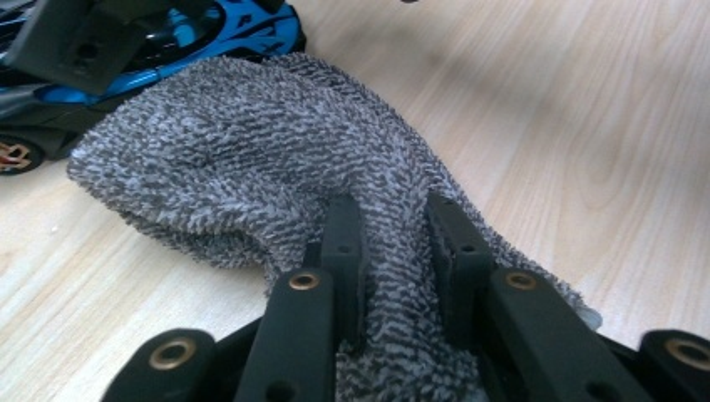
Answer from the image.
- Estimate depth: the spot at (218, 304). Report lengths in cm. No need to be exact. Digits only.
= 12
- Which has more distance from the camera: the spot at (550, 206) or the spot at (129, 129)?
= spot at (550, 206)
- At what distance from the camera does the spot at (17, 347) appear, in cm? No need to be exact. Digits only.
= 11
